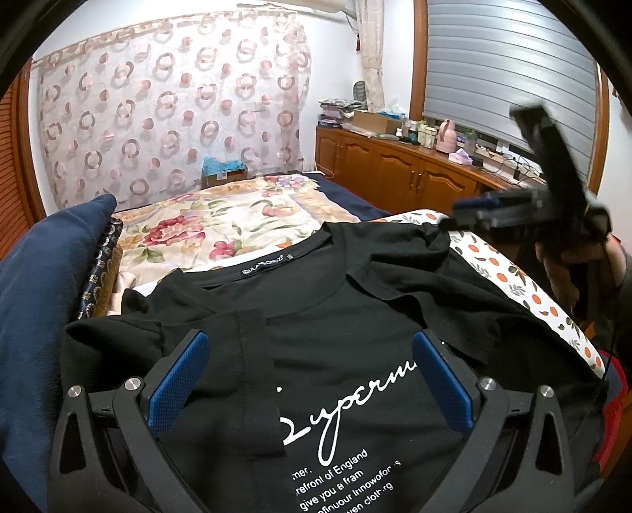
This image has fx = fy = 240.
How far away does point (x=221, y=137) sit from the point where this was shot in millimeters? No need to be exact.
1530 mm
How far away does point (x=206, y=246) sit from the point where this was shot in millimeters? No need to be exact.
683 mm
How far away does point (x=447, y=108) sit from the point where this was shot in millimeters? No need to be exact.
1264 mm
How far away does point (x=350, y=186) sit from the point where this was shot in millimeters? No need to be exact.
1806 mm
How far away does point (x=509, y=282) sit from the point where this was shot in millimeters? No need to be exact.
254 mm
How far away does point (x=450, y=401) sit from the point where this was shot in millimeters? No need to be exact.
66 mm
